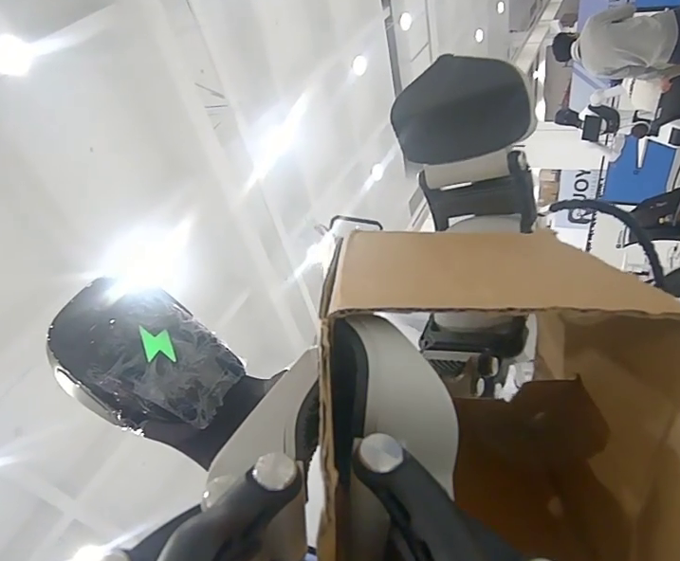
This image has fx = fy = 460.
From the camera's point of view, how much farther is the point at (x=167, y=317) than the carton near (x=595, y=453)? Measure in inches. Reply in plain English.
Answer: Relative to the camera, the point at (x=167, y=317) is deeper than the carton near (x=595, y=453) by 15 inches.
Check the photo: how much farther is the point at (x=670, y=46) than the point at (x=433, y=79)? Measure in inches. Reply in plain English.
Answer: The depth of the point at (x=670, y=46) exceeds that of the point at (x=433, y=79) by 90 inches.
Hey, which is nearer the camera, the point at (x=313, y=158) or the point at (x=387, y=435)? Reply in plain English.
Answer: Between the point at (x=313, y=158) and the point at (x=387, y=435), the one more in the foreground is the point at (x=387, y=435).
